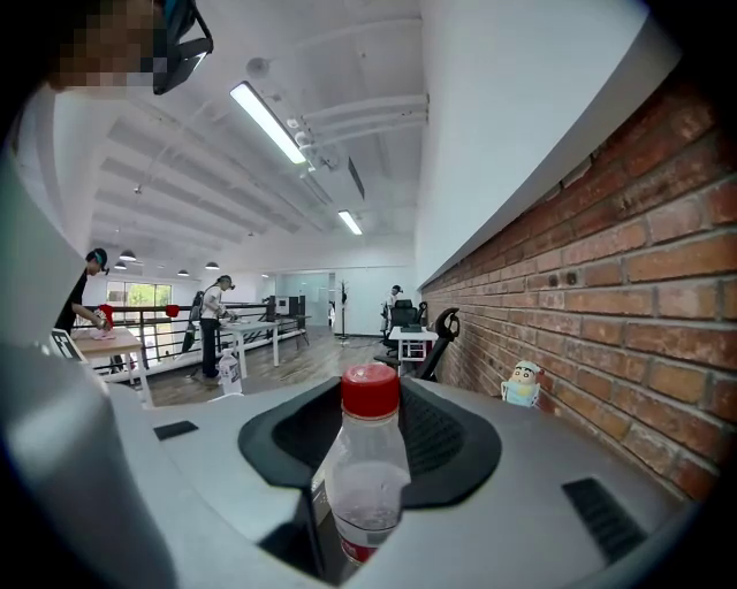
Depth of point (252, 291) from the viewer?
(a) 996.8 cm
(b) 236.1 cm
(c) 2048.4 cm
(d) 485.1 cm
d
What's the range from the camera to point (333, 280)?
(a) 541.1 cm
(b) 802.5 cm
a
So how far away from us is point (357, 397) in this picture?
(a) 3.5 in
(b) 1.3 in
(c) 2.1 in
a
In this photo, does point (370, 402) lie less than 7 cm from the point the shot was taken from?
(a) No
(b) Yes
a
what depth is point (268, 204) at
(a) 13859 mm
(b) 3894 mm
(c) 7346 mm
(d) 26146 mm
b
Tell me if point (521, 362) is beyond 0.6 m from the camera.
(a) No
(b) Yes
a
